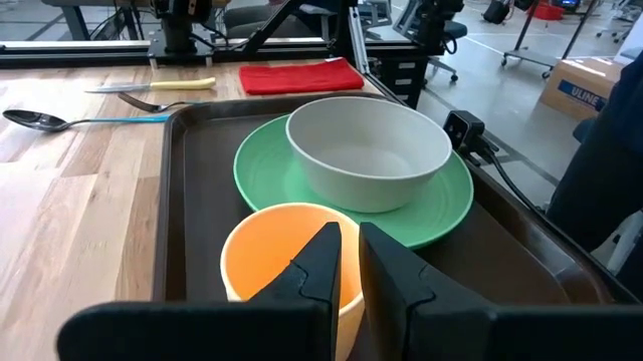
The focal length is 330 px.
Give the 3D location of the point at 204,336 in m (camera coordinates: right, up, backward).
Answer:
(-0.013, -0.017, -0.035)

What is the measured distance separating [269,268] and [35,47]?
0.784 metres

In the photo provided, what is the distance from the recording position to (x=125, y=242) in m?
0.301

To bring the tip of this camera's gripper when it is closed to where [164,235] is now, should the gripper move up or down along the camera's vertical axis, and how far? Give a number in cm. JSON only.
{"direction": "down", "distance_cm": 2.7}

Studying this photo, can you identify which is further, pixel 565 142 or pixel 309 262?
pixel 565 142

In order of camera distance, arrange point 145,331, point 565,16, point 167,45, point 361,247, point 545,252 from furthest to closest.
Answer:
point 565,16 > point 167,45 > point 545,252 > point 361,247 > point 145,331

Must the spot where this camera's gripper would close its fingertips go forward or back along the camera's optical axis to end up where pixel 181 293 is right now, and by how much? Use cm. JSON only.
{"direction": "forward", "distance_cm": 14.9}

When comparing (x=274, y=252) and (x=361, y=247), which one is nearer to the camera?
(x=361, y=247)

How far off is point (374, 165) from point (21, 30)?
4.919m

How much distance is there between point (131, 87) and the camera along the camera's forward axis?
22.62 inches

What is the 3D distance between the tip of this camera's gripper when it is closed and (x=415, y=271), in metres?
0.040

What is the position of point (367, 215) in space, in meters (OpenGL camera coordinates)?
(0.045, -0.033, -0.336)

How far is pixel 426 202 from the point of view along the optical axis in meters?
0.353

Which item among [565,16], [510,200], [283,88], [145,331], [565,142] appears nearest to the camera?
[145,331]

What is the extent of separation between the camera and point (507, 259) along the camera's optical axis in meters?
0.312

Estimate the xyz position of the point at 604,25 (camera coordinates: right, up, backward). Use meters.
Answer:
(4.164, 2.341, -4.780)

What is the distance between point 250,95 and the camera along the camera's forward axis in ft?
1.928

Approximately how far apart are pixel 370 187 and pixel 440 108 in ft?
9.252

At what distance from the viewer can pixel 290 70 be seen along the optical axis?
680mm

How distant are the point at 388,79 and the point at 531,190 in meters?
1.578

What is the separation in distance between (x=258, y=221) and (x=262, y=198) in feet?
0.430

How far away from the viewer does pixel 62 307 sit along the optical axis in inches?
9.76

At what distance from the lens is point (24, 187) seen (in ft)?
1.158

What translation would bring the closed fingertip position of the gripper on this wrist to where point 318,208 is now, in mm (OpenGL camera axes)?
(-13, 2, -107)

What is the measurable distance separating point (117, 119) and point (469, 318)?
556 millimetres

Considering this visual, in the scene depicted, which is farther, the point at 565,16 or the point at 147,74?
the point at 565,16

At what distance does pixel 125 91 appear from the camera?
1.858 ft
